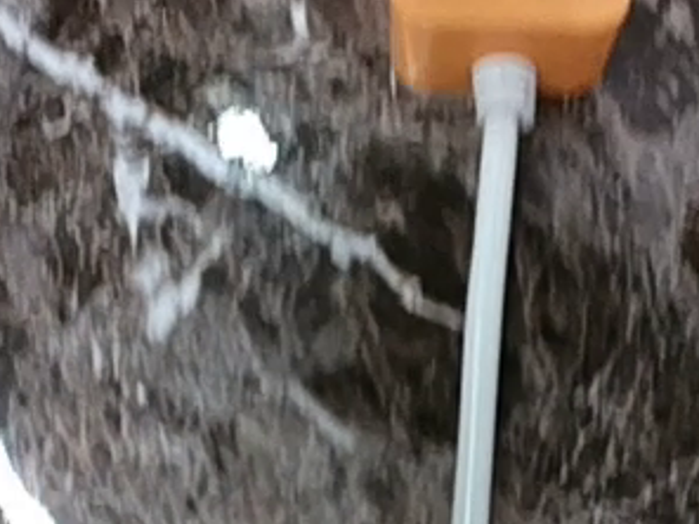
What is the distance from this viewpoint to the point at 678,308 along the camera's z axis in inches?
6.52

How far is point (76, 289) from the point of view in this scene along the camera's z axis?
0.176 metres

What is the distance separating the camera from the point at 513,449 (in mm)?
161

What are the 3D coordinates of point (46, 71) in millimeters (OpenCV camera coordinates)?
(-76, -49, 191)

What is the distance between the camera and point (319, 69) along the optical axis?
18.5cm

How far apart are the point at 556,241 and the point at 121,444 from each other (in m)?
0.103

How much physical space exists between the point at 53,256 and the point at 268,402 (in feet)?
0.200

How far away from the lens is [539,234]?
17.2cm

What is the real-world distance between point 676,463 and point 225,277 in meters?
0.105

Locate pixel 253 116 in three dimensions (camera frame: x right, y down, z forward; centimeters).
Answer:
(-2.2, -3.3, 18.3)

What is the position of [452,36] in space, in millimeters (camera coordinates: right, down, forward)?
(20, -46, 159)

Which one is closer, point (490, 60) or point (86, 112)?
point (490, 60)

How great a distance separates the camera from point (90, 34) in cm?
19.2

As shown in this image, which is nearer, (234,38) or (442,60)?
(442,60)

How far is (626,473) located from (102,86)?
149mm

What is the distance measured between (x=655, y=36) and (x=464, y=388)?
0.097m

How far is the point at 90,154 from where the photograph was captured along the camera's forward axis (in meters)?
0.184

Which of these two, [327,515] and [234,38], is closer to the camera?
[327,515]

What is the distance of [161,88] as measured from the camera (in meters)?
0.187

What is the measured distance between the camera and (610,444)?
16.0 cm

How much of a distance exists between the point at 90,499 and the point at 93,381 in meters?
0.026
